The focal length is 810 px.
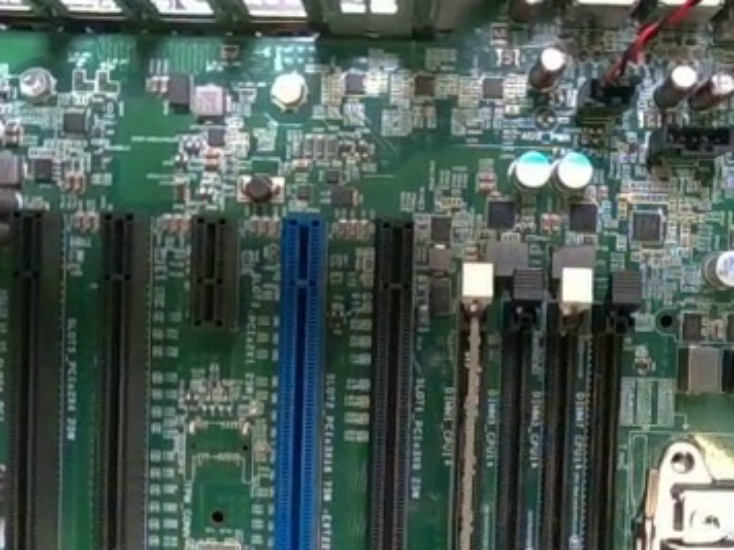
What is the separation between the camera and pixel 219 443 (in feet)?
0.62

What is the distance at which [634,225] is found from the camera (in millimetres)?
186

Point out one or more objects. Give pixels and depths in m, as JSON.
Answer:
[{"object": "ram", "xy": [471, 448], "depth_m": 0.176}]

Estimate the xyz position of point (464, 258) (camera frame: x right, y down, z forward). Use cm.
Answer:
(2.3, -0.4, 18.8)

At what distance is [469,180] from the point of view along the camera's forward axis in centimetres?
19.0

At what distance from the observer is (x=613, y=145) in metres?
0.19

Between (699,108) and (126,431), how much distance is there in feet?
0.49

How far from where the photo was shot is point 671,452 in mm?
182

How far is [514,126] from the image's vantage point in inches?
7.47

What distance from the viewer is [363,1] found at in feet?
0.57

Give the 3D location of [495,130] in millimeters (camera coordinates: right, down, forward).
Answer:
(30, -33, 190)

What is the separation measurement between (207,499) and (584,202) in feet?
0.37

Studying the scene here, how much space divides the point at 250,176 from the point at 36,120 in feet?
0.17

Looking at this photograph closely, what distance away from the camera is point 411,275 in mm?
185

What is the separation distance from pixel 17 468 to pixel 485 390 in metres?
0.11
